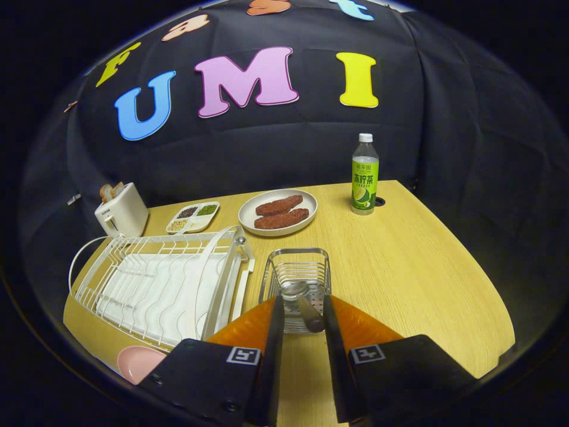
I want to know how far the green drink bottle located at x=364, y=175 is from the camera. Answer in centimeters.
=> Looks like 39.5 cm.
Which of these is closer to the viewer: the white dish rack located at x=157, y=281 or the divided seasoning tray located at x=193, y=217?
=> The white dish rack, I think.
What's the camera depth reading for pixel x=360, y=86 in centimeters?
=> Around 53.2 cm.
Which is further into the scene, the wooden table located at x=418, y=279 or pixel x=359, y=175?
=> That's pixel x=359, y=175.
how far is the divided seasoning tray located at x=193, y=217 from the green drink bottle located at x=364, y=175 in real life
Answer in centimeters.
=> Roughly 48.8 cm.
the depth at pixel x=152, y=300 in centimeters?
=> Roughly 27.5 cm from the viewpoint.
